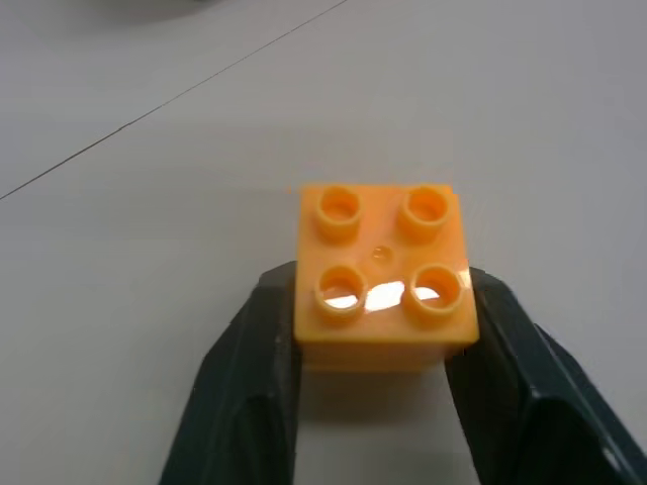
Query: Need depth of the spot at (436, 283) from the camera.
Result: approx. 72 mm
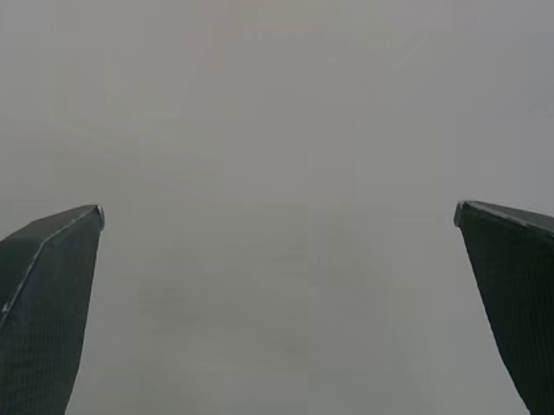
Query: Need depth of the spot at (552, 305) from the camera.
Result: approx. 78 mm
